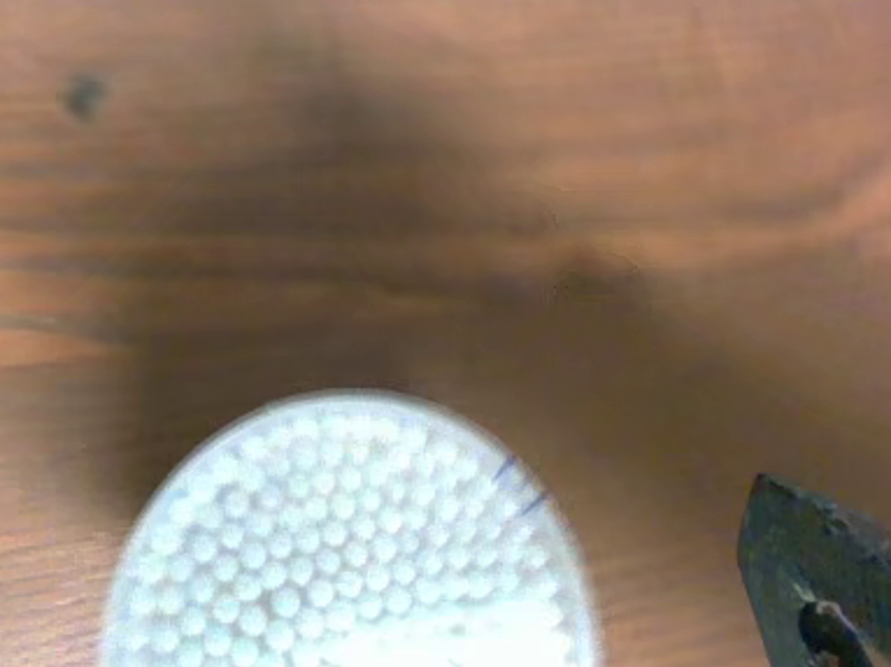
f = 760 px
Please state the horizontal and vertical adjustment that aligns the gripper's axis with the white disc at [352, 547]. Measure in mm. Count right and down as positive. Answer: [1, 26]
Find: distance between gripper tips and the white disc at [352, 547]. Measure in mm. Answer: 37
